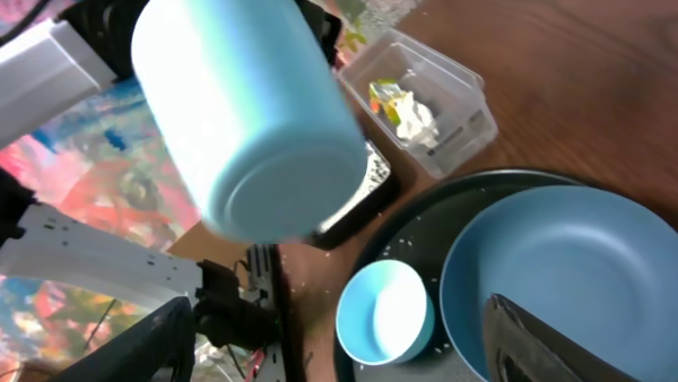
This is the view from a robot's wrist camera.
(1) How far is the point at (626,249) from where the picture was taken (millimetres)?
Solution: 324 mm.
(2) Estimate the real-world distance between the point at (671,78) and the point at (427,306). I need it in millimetres.
Solution: 367 mm.
(3) What's the length of the vector from the point at (206,112) to the cup at (250,115) (millimetres)?
Solution: 15 mm.
(4) Give the depth of the cup at (250,115) relative to the camera. I need it in millimetres.
Solution: 111 mm.
